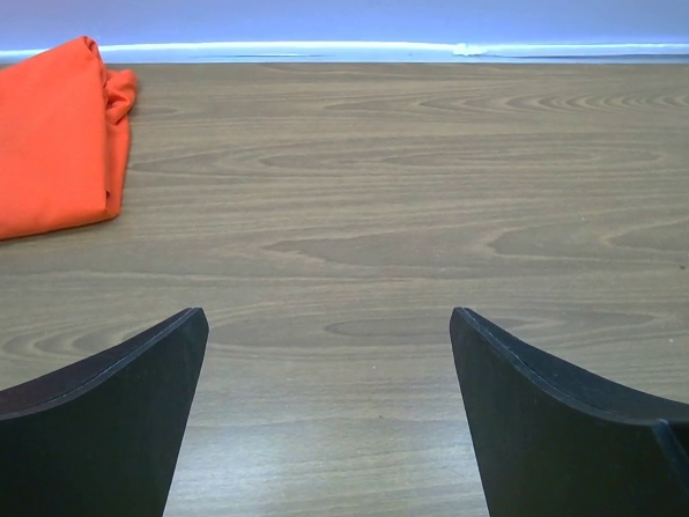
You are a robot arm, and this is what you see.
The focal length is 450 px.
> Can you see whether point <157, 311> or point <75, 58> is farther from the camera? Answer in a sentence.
Comparing point <75, 58> and point <157, 311>, the more distant object is point <75, 58>.
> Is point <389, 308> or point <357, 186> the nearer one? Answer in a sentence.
Measured from the camera, the closer of point <389, 308> and point <357, 186> is point <389, 308>.
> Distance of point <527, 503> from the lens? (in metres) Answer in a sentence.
The image puts point <527, 503> at a depth of 0.09 m.
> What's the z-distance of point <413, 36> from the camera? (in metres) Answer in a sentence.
Point <413, 36> appears at a camera distance of 0.51 m.
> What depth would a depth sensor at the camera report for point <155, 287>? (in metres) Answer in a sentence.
The camera depth at point <155, 287> is 0.36 m.
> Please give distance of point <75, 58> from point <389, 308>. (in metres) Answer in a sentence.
The real-world distance between point <75, 58> and point <389, 308> is approximately 0.38 m.
